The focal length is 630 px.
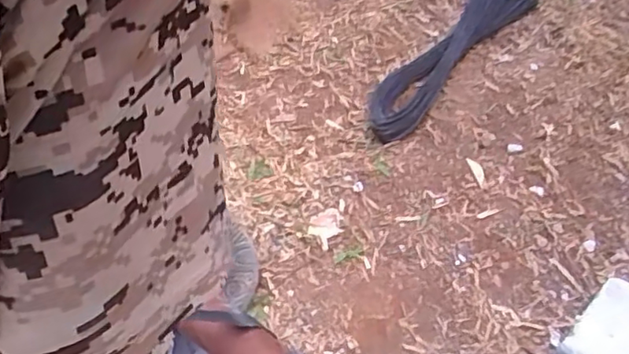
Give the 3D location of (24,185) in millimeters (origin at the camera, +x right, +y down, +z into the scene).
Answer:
(-94, 3, 203)

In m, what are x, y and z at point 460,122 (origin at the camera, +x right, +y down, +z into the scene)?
(0.226, -0.084, 0.980)

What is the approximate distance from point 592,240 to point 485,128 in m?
0.223

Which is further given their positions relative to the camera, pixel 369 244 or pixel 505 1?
pixel 505 1

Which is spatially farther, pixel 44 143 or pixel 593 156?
pixel 593 156

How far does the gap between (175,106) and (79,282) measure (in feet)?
0.257

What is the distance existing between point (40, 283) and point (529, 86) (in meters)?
0.948

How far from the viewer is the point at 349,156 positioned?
942 mm

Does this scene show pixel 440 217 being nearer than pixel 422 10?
Yes

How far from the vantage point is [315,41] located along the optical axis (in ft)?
3.473

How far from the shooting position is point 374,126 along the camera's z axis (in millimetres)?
953

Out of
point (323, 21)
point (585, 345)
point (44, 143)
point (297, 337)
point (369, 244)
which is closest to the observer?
point (44, 143)

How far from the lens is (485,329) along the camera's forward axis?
0.773m

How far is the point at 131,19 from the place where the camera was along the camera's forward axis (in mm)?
207

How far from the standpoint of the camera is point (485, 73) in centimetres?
106.7

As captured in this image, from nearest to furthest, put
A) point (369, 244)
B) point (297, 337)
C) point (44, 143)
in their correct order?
point (44, 143)
point (297, 337)
point (369, 244)

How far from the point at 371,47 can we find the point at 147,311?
2.797 feet

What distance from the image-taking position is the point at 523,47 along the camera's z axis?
1.102 metres

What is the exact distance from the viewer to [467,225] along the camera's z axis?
2.836 ft

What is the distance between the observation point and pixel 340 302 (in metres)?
0.793

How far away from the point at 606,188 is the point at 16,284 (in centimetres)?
90.1

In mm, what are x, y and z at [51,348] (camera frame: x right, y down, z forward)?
(-98, 63, 231)

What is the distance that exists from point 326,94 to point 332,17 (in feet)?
0.535
